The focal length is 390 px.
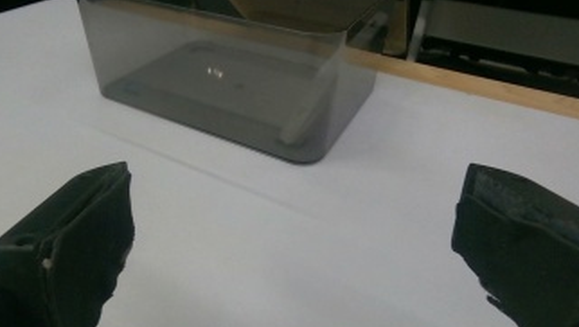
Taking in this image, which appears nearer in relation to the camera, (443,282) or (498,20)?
(443,282)

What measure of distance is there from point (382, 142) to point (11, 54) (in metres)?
0.409

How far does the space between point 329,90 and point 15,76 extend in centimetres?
32.5

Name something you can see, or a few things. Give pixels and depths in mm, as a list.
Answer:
- box (223,56): 262 mm

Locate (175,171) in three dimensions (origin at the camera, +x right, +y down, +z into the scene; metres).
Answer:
(-0.081, 0.006, 0.272)

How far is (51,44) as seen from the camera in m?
0.439

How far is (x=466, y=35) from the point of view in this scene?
161.4cm

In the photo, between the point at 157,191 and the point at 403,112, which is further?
the point at 403,112

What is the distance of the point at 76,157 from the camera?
27.7cm

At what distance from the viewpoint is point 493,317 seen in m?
0.204

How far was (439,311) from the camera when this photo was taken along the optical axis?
0.668 ft

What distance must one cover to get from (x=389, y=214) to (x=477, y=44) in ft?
5.271

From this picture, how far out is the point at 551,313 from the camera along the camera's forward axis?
7.2 cm

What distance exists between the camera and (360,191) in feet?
0.891

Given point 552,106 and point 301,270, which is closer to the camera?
point 301,270

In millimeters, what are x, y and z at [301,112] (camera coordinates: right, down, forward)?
(7, -34, 260)

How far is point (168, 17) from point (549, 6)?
1.798 metres

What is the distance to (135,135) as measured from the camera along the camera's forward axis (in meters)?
0.303
